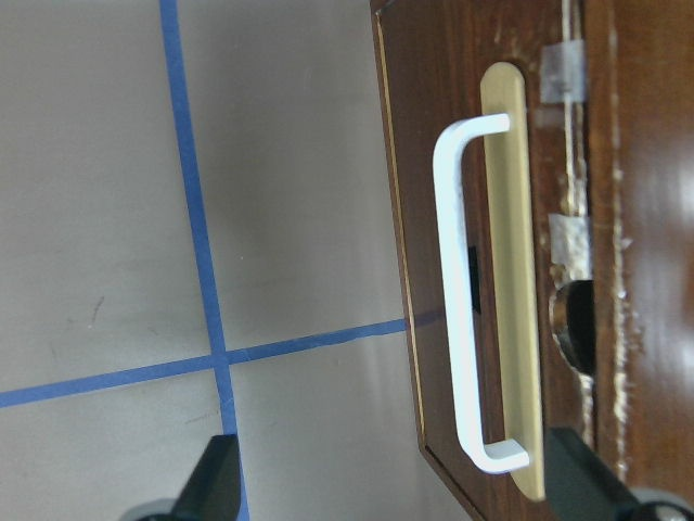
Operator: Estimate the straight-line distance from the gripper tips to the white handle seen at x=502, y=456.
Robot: Approximately 0.106 m
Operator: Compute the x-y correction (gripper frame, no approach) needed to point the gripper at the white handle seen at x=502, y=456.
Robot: 0.060 m to the right, then 0.044 m down
